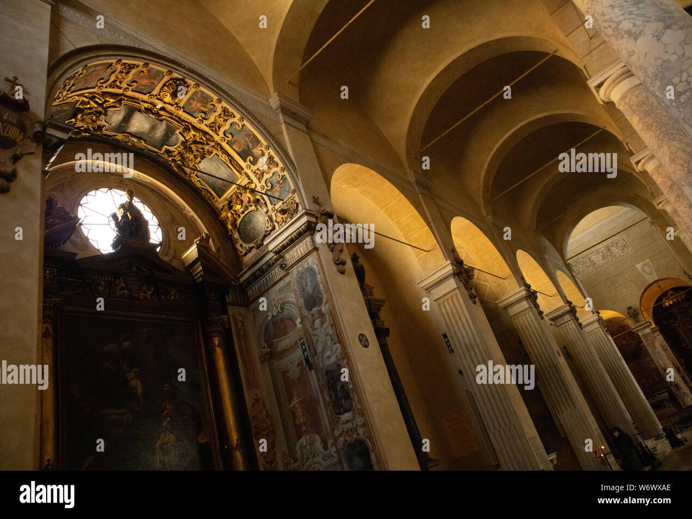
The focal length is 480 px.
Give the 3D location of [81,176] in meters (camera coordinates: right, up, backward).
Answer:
(-3.82, 1.20, -6.93)

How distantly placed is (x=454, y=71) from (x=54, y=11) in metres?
7.91

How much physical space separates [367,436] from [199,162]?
16.4 feet

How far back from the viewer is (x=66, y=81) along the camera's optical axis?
5.36 m

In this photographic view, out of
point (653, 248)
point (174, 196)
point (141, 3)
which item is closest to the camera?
point (141, 3)

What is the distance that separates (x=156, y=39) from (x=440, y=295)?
6749mm

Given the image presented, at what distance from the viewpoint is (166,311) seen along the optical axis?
701cm

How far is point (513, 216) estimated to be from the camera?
16057 millimetres

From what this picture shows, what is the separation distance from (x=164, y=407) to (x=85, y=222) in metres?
2.84

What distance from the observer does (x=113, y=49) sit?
5.76 meters

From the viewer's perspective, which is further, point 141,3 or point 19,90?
point 141,3

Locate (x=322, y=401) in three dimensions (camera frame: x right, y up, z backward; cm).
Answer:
(-31, -189, -640)

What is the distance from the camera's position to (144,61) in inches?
242

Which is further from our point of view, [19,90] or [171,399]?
[171,399]

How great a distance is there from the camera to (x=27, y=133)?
13.1 feet

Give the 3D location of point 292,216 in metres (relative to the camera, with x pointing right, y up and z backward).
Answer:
(-0.79, 0.64, -7.18)

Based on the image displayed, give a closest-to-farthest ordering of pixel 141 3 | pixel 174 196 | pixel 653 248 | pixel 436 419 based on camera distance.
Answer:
pixel 141 3, pixel 174 196, pixel 436 419, pixel 653 248

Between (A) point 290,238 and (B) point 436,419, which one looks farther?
(B) point 436,419

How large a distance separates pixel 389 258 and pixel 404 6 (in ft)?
17.3

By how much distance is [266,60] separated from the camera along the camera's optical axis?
324 inches

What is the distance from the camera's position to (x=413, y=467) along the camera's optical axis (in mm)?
5919

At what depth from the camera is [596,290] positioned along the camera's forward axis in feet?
80.8

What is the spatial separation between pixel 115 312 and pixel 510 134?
1078 centimetres
